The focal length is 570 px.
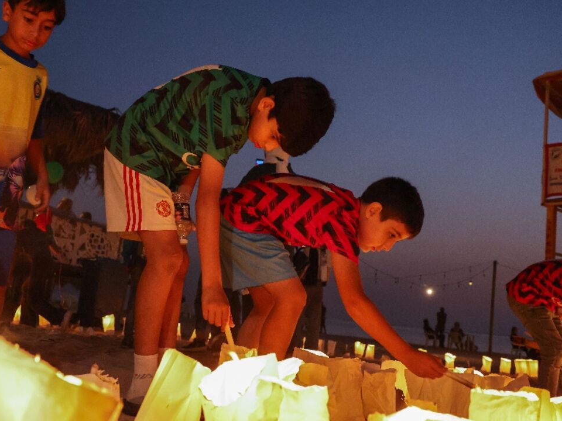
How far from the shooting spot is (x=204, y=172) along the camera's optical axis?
237cm

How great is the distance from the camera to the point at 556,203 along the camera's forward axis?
9.76 m

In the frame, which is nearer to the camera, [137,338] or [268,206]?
[137,338]

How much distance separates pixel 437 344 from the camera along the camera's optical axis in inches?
1016

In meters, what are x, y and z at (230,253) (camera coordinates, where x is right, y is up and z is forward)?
(-0.27, -0.23, 3.06)

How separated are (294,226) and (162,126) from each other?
32.4 inches

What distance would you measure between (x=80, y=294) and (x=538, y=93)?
345 inches

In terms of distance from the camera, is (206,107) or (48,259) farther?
(48,259)

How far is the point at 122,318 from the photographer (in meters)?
8.74

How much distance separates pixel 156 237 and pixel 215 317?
19.8 inches

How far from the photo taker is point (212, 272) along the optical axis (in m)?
2.25

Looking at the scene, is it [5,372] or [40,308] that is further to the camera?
[40,308]

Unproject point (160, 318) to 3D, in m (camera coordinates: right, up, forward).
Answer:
(-0.50, -0.45, 2.34)

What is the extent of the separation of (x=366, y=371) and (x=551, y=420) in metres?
0.68

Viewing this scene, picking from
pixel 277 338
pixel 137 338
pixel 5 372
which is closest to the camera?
pixel 5 372

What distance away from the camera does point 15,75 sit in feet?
8.49

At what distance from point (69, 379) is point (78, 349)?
3656mm

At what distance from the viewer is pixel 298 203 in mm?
2843

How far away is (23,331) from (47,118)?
4.46m

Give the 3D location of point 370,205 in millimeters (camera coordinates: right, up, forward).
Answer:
(445, 25, 2815)

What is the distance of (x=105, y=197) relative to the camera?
102 inches

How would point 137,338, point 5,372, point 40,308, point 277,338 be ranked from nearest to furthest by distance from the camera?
point 5,372
point 137,338
point 277,338
point 40,308

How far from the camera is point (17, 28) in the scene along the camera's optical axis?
2585 mm
